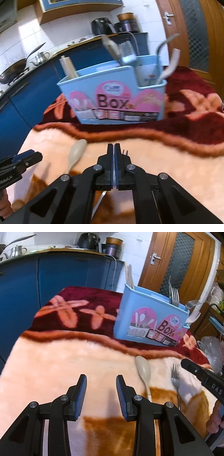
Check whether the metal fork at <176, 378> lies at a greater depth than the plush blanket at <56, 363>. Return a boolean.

true

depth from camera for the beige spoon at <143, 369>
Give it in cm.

17.2 centimeters

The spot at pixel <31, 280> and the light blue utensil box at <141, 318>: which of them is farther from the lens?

the spot at pixel <31, 280>

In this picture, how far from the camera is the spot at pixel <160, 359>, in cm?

21.0 centimeters

